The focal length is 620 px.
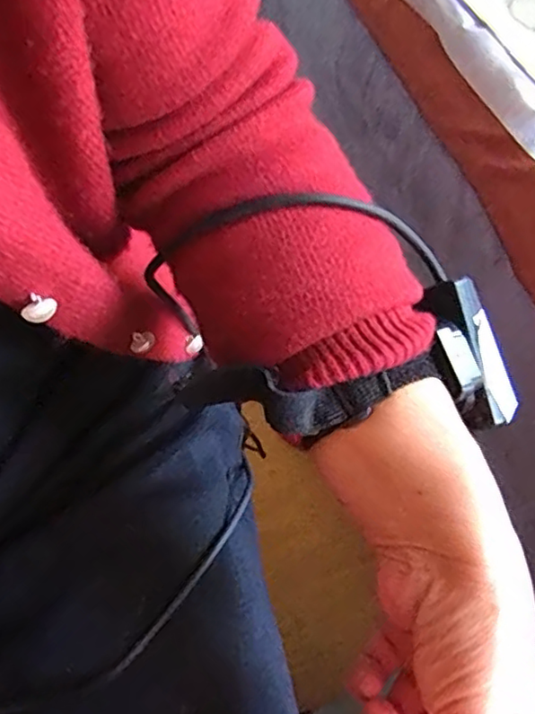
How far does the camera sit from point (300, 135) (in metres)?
0.27

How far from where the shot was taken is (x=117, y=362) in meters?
0.36

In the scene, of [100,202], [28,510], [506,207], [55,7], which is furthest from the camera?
[506,207]

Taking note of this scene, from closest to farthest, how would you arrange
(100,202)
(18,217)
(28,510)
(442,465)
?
(18,217) < (442,465) < (100,202) < (28,510)

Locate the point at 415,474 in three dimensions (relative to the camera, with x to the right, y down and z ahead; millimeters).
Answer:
(59, 47, 248)

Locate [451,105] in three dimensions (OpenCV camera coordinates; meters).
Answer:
(0.146, -0.199, 0.491)

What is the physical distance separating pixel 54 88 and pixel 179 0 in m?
0.05

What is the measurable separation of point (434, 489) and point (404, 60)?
16.56 inches

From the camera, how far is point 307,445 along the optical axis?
27.4cm

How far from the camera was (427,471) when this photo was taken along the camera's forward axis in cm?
24.6

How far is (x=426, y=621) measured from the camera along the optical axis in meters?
0.24

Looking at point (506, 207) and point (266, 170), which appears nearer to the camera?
point (266, 170)

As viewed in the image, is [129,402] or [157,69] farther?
[129,402]

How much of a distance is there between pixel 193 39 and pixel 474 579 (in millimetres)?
226

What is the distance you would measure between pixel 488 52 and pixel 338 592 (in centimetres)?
70.7

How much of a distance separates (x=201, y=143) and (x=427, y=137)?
32.6cm

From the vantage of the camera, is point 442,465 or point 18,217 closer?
point 18,217

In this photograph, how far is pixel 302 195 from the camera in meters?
0.26

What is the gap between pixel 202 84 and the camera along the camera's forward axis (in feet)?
0.79

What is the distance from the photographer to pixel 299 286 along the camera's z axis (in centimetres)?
25.3

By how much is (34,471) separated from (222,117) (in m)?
0.21

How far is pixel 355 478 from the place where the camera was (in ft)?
0.86

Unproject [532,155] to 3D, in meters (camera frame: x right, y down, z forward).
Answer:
(0.190, -0.144, 0.443)
